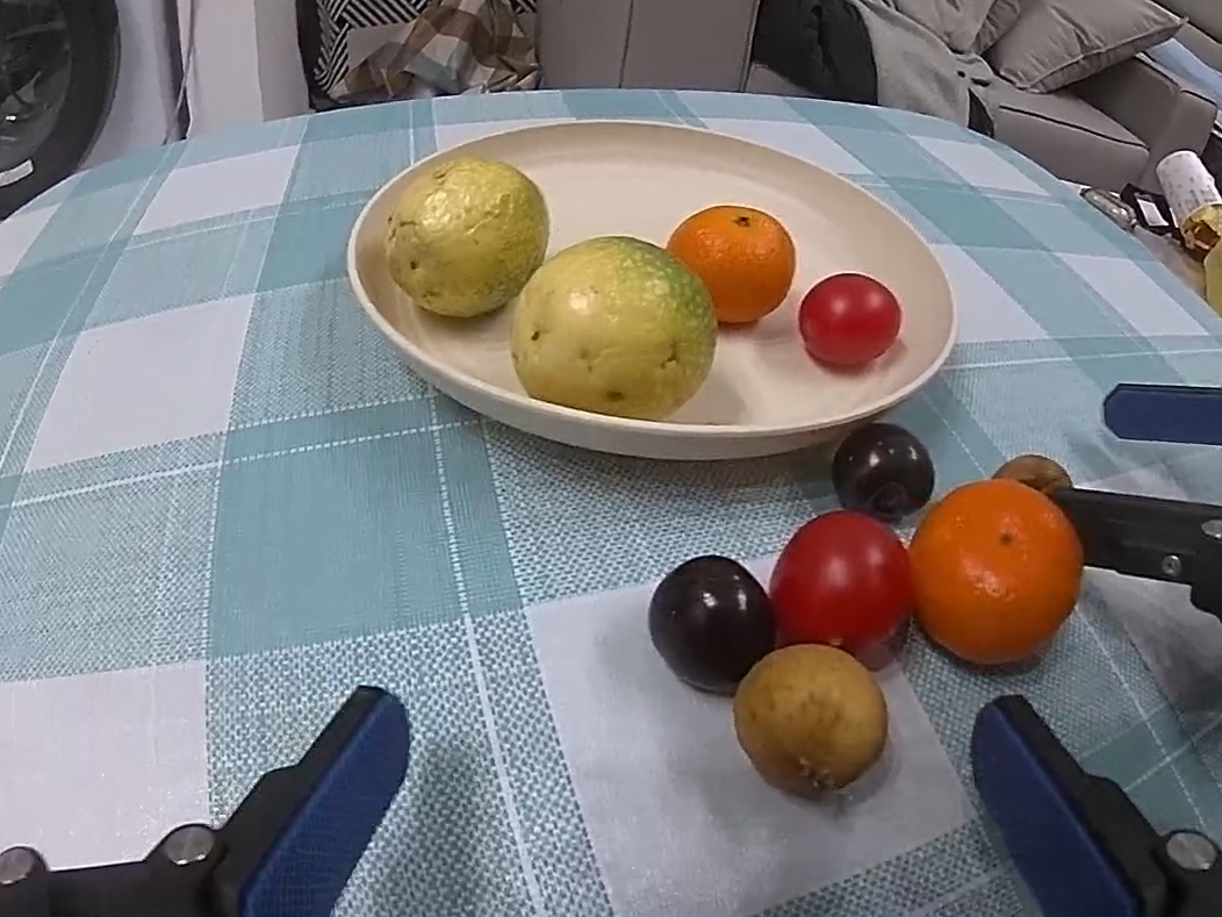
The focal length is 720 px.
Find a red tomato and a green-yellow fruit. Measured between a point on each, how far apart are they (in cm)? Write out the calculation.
Red tomato: pixel (845, 574), depth ≈ 13.5 cm
Green-yellow fruit: pixel (612, 328), depth ≈ 14.9 cm
Offset in the image plane ≈ 6.9 cm
Depth offset = 14.9 - 13.5 = 1.4 cm
Distance = √(offset in the image plane² + depth offset²) = √(6.9² + 1.4²) = 7.0 cm
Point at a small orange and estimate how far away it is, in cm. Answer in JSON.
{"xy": [993, 553], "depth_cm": 13.8}
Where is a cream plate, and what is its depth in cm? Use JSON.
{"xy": [605, 176], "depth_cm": 27.8}
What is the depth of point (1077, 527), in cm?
15.3
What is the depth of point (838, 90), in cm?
88.4
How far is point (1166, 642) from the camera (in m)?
0.17
